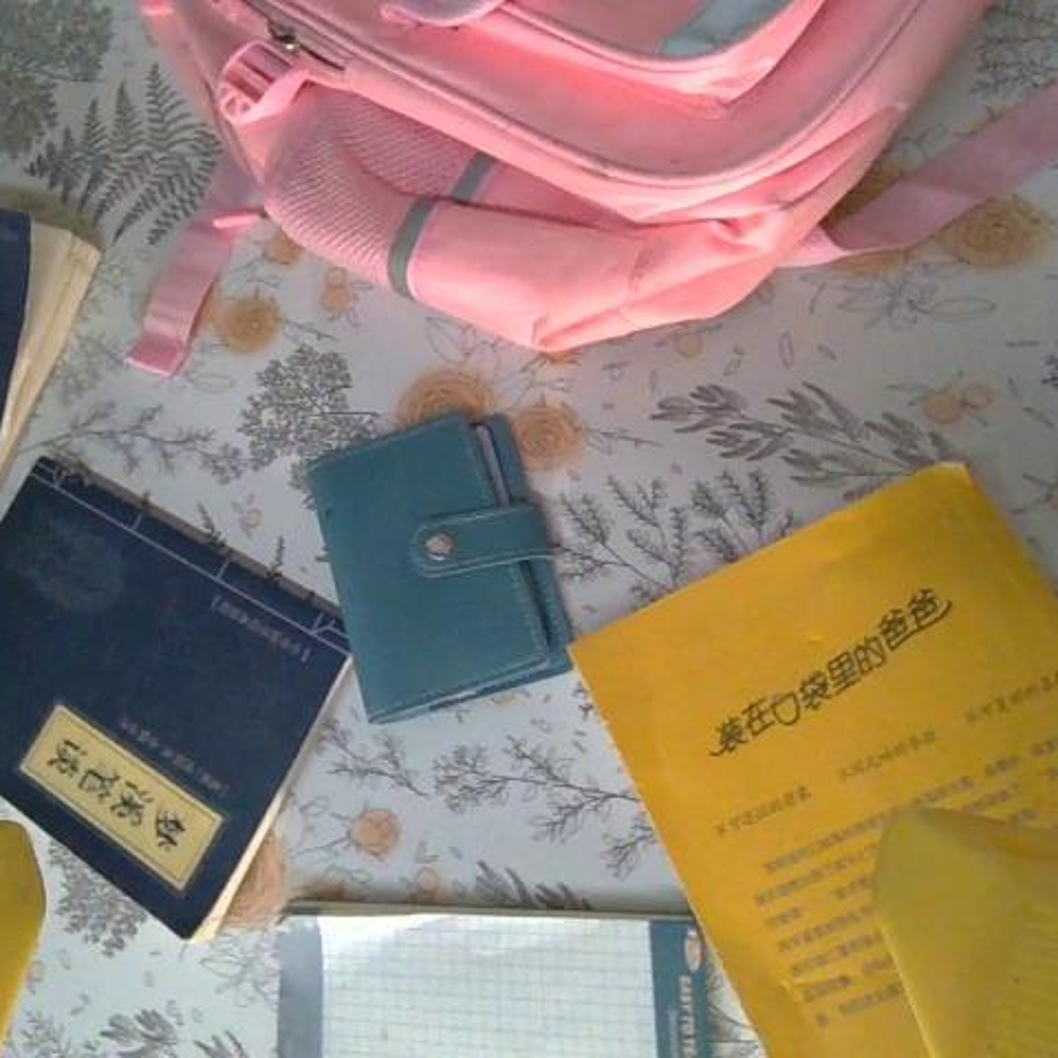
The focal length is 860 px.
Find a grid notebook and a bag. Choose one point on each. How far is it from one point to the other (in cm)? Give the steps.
Grid notebook: at (486, 992), depth ~ 28.8 cm
Bag: at (616, 157), depth ~ 29.1 cm
Difference across the image ~ 28.6 cm
Depth difference = 29.1 - 28.8 = 0.3 cm
Distance = sqrt(difference across the image**2 + depth difference**2) = sqrt(28.6**2 + 0.3**2) = 28.6 cm
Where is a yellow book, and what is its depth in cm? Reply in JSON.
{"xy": [884, 704], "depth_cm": 26.6}
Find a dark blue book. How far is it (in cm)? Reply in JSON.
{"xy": [109, 704], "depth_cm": 35.2}
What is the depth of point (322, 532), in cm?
33.3
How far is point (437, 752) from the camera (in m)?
0.318
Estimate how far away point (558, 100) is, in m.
0.296
